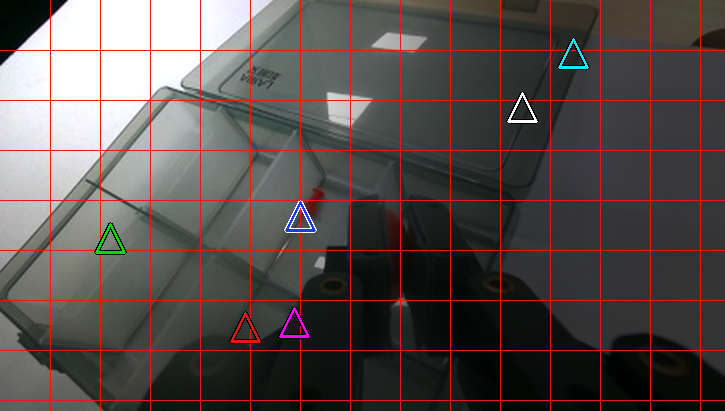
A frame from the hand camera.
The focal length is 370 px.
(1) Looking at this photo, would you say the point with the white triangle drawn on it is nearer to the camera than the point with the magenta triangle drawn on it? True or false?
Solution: False
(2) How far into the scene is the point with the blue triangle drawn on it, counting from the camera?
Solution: The distance between the lens and the point with the blue triangle drawn on it is 19.2 centimeters.
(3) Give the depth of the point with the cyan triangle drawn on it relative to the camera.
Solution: The point with the cyan triangle drawn on it has a depth from the camera of 19.9 centimeters.
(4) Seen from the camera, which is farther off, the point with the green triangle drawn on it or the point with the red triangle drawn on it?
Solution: Of the pair the point with the green triangle drawn on it and the point with the red triangle drawn on it, the one farther out is the point with the green triangle drawn on it.
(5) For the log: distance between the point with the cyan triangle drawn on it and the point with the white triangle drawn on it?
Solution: Measured point to point, the point with the cyan triangle drawn on it and the point with the white triangle drawn on it are 4.5 centimeters apart.
